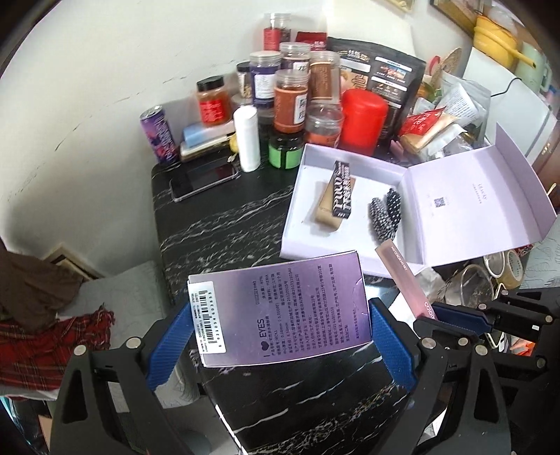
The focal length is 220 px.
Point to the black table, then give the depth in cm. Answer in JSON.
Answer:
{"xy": [217, 224], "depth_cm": 36.7}

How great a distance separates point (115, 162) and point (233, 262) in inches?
16.10

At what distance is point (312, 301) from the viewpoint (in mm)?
100

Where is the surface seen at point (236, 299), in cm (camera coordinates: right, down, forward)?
(-2.1, 3.0, 9.9)

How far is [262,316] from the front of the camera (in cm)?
9.7

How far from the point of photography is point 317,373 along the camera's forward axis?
0.249 meters

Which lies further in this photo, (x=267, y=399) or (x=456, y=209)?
(x=456, y=209)

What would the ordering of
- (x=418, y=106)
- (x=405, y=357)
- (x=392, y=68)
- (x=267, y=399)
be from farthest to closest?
(x=418, y=106), (x=392, y=68), (x=267, y=399), (x=405, y=357)

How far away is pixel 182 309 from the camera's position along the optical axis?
0.093 m

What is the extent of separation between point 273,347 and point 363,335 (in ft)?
0.150

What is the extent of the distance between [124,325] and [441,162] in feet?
3.076

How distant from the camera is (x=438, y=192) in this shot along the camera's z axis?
298mm

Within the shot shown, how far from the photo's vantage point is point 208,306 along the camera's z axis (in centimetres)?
9.8

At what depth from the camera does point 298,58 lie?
293mm

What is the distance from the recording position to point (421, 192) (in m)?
0.324

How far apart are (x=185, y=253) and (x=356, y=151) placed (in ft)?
1.341

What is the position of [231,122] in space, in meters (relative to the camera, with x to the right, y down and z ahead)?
(-0.107, -0.255, 0.425)

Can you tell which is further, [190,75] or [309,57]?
[190,75]

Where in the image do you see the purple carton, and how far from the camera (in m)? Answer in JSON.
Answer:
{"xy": [280, 308], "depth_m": 0.099}
